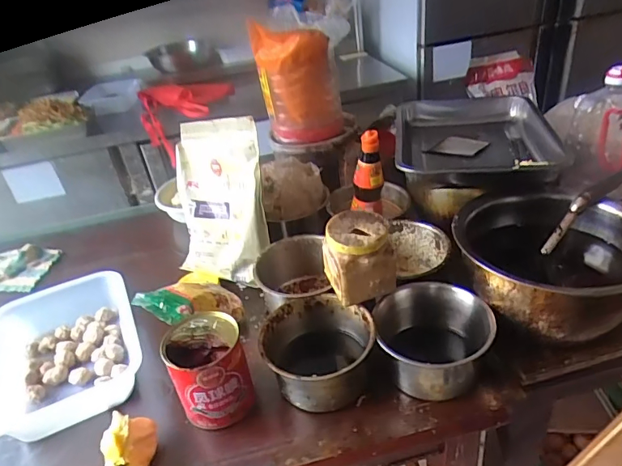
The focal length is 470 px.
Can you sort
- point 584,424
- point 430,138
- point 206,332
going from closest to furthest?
1. point 206,332
2. point 430,138
3. point 584,424

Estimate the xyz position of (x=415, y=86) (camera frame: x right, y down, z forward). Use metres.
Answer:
(0.439, -0.612, 1.947)

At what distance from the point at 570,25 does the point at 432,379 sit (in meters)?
1.70

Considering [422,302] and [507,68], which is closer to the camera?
[422,302]

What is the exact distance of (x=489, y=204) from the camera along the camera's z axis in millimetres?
717

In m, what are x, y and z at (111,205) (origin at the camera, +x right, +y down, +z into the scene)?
(-0.734, -0.103, 1.711)

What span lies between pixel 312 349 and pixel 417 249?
0.845ft

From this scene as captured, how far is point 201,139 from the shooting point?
0.81m

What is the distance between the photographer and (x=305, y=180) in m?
0.91

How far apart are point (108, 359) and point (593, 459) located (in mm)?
646

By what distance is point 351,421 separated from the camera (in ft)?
1.97

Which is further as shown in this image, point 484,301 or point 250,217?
point 250,217

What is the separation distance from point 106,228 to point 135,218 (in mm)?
105

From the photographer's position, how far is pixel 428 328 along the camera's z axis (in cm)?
69.8

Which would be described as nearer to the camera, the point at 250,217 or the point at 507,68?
the point at 250,217

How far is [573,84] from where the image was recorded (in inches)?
71.68

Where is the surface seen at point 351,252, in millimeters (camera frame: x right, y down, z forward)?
(52, 25, 603)

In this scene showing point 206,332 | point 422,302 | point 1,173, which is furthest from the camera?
point 1,173

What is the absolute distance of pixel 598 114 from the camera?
27.51 inches

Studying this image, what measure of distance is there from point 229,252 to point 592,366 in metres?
0.58

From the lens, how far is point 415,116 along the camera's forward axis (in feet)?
3.15

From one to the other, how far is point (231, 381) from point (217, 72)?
169.7 centimetres

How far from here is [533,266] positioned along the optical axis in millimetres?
737
